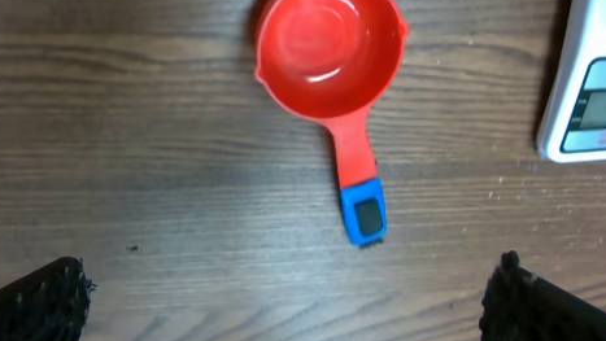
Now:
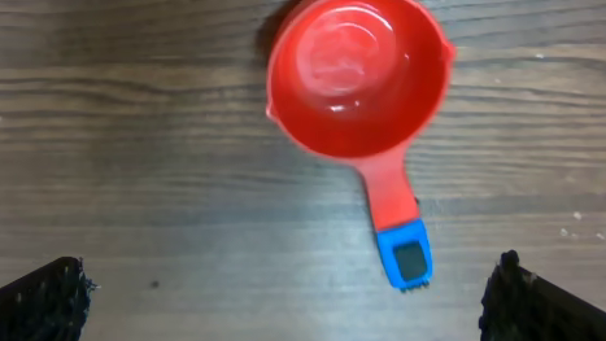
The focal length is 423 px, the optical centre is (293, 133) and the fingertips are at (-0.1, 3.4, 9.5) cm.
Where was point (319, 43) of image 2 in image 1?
[297, 22]
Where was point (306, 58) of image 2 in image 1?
[286, 35]
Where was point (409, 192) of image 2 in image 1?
[370, 151]
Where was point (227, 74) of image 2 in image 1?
[215, 47]
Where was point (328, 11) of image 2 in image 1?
out of view
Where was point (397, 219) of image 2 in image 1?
[359, 177]
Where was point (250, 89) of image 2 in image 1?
[234, 62]
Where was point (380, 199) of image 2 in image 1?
[345, 157]
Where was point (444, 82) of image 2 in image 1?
[400, 56]
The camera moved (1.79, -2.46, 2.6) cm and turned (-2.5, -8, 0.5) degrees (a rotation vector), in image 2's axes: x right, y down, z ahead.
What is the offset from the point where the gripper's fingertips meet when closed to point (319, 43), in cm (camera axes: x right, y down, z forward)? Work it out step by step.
Same point in image 1: (297, 22)
Lens distortion: small
Without the rotation = (297, 22) rotated by (2.5, 8, -0.5) degrees = (356, 0)
Disparity in y = 0 − 43 = -43 px
Pixels from centre = 0 − 133 = -133 px
Depth = (focal length × move down − pixels from centre × move ahead) / disparity = (423 × (-2.46) − (-133) × 2.6) / (-43) = (-1040.58 − (-345.8)) / (-43) = -694.78 / (-43) = 16.2 cm
Right of the camera = (x − centre x) × depth / focal length = (319 − 293) × 16.2 / 423 = 1.0 cm
Down from the camera = (y − centre y) × depth / focal length = (43 − 133) × 16.2 / 423 = -3.4 cm
From the fingertips = (right, down, depth) − fingertips = (1.0, -3.4, 16.2) − (-0.1, 3.4, 9.5) = (1.1, -6.8, 6.7) cm
Would the fingertips close on that exact spot? no
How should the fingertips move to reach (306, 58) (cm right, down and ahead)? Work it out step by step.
Same point in image 1: (286, 35)
Lens distortion: small
Without the rotation = (286, 35) rotated by (2.5, 8, -0.5) degrees = (345, 14)
Disparity in y = 14 − 58 = -44 px
Pixels from centre = 14 − 133 = -119 px
Depth = (focal length × move down − pixels from centre × move ahead) / disparity = (423 × (-2.46) − (-119) × 2.6) / (-44) = (-1040.58 − (-309.4)) / (-44) = -731.18 / (-44) = 16.6 cm
Right of the camera = (x − centre x) × depth / focal length = (306 − 293) × 16.6 / 423 = 0.5 cm
Down from the camera = (y − centre y) × depth / focal length = (58 − 133) × 16.6 / 423 = -2.9 cm
From the fingertips = (right, down, depth) − fingertips = (0.5, -2.9, 16.6) − (-0.1, 3.4, 9.5) = (0.6, -6.3, 7.1) cm
Would the fingertips close on that exact spot? no
